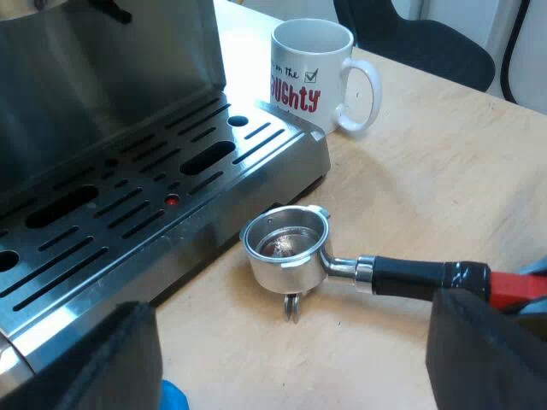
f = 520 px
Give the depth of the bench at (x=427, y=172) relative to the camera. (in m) roughly 0.516 m
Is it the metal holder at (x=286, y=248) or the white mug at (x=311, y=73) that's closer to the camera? the metal holder
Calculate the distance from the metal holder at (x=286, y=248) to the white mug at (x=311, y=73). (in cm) roughly 20.2 cm
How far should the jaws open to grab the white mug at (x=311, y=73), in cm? roughly 10.8 cm
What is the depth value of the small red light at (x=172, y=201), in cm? roughly 38.7 cm
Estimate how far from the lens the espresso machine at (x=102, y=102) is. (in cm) roughly 41.2 cm
